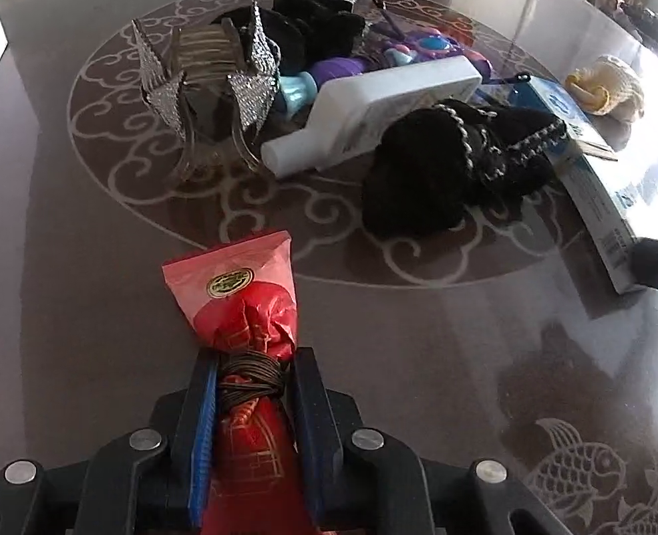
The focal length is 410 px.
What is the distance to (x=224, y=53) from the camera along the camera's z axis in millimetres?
143

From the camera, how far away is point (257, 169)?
181mm

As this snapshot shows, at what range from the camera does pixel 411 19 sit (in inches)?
12.46

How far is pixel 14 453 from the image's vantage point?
102mm

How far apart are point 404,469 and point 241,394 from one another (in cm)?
4.6

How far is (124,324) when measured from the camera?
5.40 inches

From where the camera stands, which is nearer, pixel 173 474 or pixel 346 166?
pixel 173 474

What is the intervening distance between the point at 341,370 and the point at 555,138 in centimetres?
15.1

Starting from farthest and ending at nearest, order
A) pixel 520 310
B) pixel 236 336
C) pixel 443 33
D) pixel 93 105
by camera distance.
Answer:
pixel 443 33
pixel 93 105
pixel 520 310
pixel 236 336

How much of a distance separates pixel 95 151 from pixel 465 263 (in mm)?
191

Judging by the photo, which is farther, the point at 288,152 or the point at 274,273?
the point at 288,152

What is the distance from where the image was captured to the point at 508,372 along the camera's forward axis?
14.9 centimetres

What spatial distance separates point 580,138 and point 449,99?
105mm

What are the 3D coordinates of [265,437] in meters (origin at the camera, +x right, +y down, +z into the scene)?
(-0.014, 0.040, 0.090)

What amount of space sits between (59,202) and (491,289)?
203 millimetres

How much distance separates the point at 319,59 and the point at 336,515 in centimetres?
22.0

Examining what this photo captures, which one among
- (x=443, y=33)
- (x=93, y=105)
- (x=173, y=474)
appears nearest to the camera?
(x=173, y=474)

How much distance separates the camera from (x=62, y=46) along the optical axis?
9.49 inches

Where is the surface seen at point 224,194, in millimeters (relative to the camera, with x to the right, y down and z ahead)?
(-46, -32, 175)

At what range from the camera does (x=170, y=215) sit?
166 mm

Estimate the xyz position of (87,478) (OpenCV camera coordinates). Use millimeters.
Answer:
(-41, 39, 57)

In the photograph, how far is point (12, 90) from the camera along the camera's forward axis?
205 millimetres

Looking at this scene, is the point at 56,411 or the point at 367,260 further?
the point at 367,260
